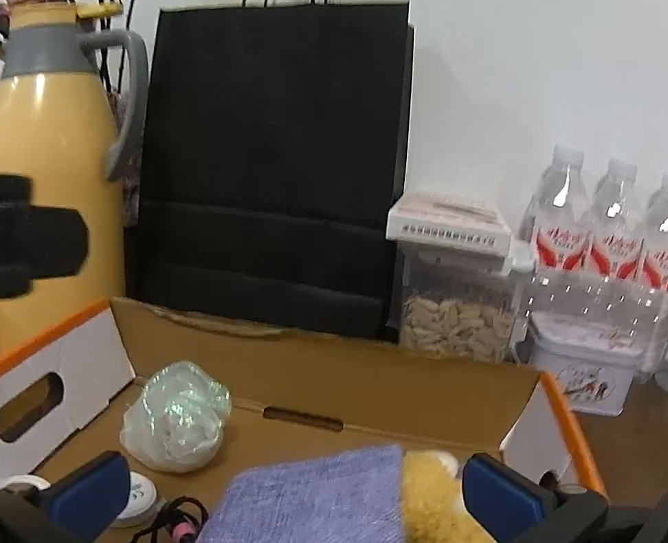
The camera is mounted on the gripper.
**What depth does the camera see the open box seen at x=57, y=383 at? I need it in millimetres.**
302 mm.

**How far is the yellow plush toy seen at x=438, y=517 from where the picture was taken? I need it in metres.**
0.205 m.

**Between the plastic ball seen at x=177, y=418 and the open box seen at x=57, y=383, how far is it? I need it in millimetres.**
106 mm.

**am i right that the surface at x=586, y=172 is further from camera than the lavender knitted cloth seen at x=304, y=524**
Yes.

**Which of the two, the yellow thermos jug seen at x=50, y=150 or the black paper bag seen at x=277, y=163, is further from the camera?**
The black paper bag.

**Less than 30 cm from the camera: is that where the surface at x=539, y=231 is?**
No.

